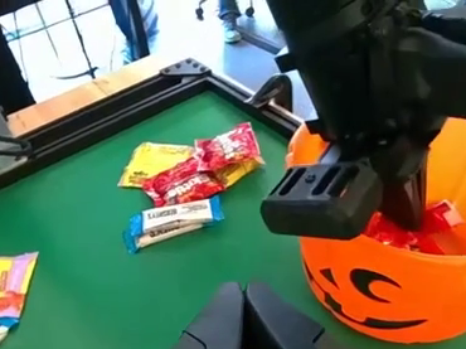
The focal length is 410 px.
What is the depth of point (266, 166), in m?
0.481
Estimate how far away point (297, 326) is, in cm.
7.5
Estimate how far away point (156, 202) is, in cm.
45.3
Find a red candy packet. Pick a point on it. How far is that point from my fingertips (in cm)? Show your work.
Where the fingertips would meet: pixel (245, 296), depth ≈ 10.9 cm
Red candy packet: pixel (183, 184), depth ≈ 45.8 cm
Forward = object depth - fingertip depth = 45.8 - 10.9 = 34.9 cm
Right of the fingertips ≈ -3.6 cm
Down from the fingertips ≈ -6.6 cm
Distance = √(forward² + right² + down²) = √(34.9² + (-3.6)² + (-6.6)²) = 35.7 cm
